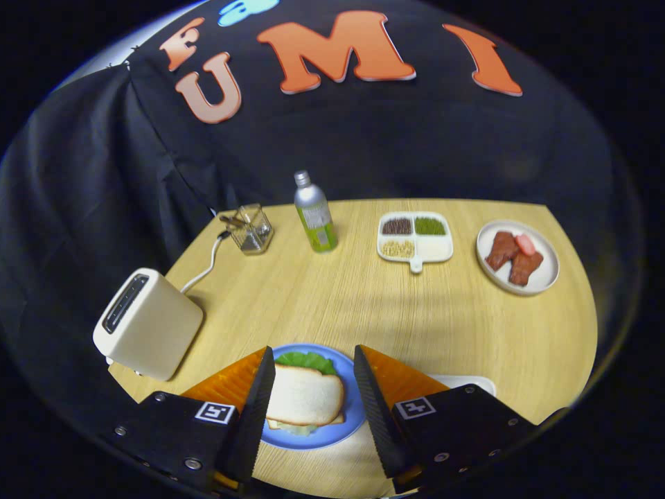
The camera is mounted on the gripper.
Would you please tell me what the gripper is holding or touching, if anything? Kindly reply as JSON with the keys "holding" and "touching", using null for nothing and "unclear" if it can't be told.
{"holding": null, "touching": "unclear"}

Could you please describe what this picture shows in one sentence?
A robot gripper's two jaws are over a wooden table set with food, dishes, a bottle and a toaster, in front of a dark cloth backdrop with colourful letters on it.

depth check: the surface at (302, 187) beyond the surface at (215, 267)?
nope

From where the camera stands, is the blue plate at (348, 423) or the point at (306, 360) closer?
the blue plate

What's the length of the vector from the point at (306, 360) to the blue plate at (348, 423) in meters?
roughly 0.122 m

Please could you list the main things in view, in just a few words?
Toaster, bottle, sandwich, plates, divided dish, clear holder, letters, gripper jaws.

